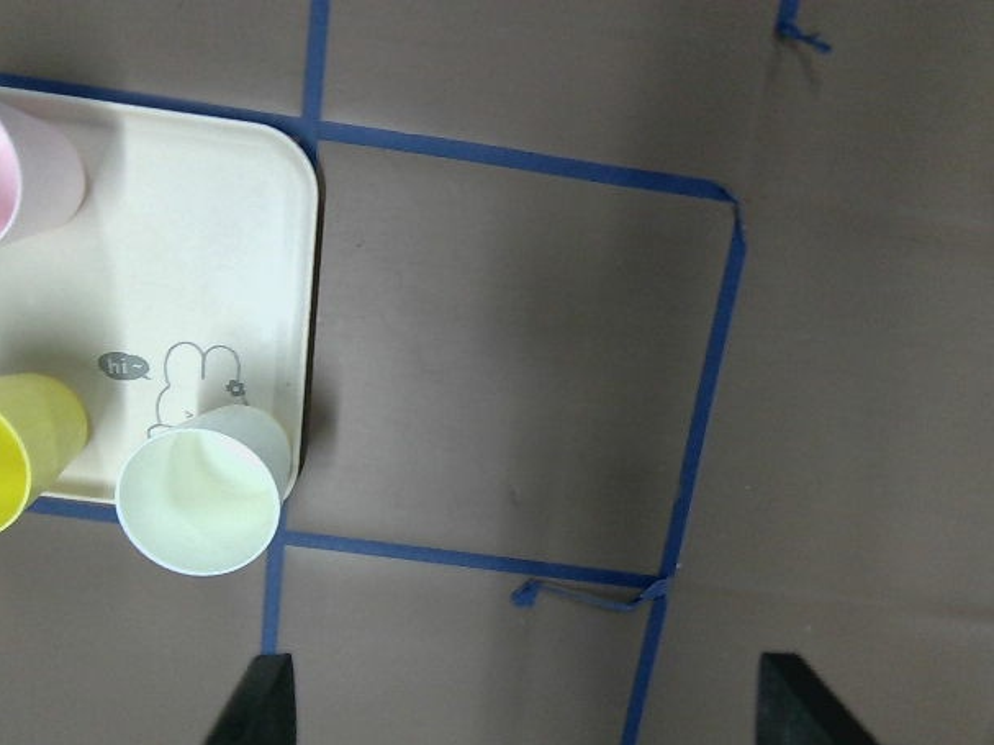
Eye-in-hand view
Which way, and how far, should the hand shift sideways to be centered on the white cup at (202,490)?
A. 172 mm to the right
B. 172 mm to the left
B

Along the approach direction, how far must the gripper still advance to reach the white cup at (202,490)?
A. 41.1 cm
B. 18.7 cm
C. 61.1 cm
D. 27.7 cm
D

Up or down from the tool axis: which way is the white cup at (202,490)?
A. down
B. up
A

